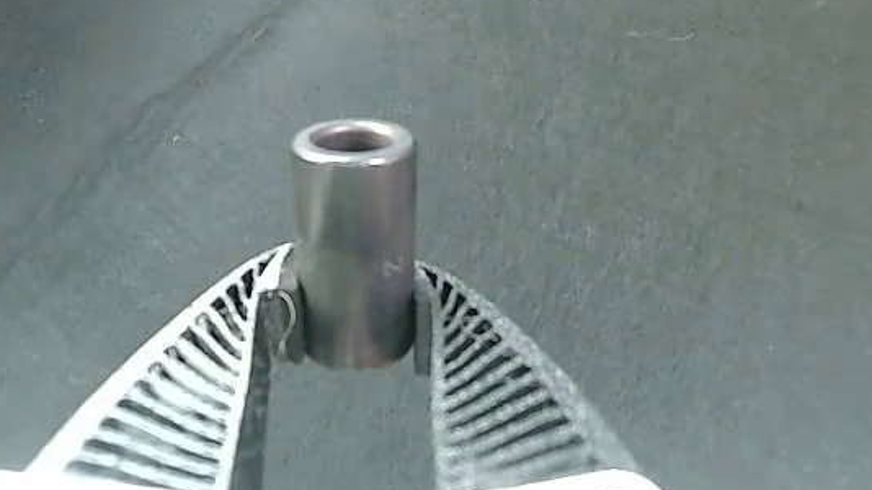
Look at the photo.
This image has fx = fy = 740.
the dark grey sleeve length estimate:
4.1 cm
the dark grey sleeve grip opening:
1.9 cm
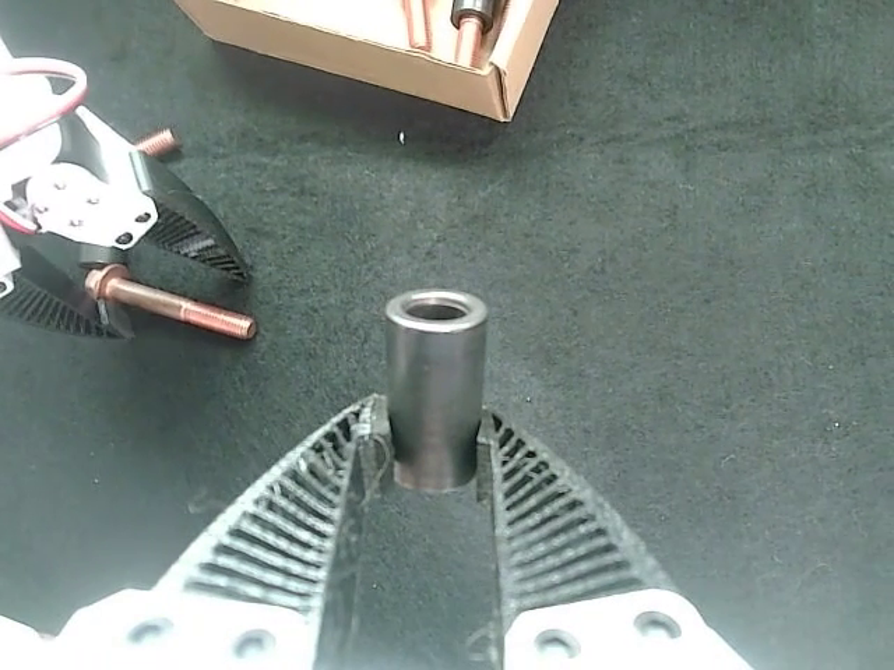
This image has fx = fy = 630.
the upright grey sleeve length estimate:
4.0 cm
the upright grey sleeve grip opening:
1.8 cm
